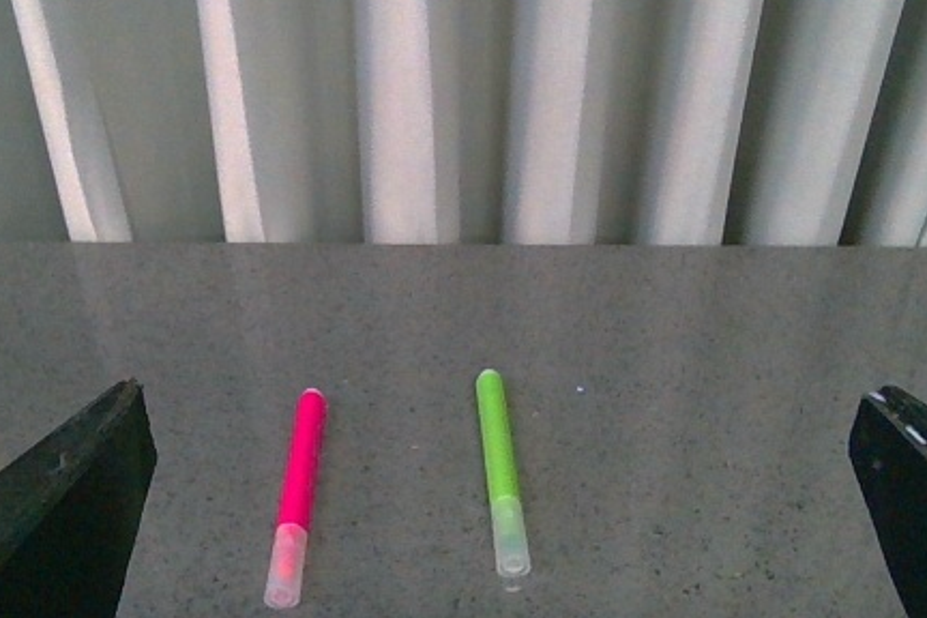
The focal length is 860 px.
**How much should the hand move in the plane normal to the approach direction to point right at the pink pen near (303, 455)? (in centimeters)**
left: 6.9, then down: 26.5

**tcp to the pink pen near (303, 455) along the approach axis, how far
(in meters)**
0.252

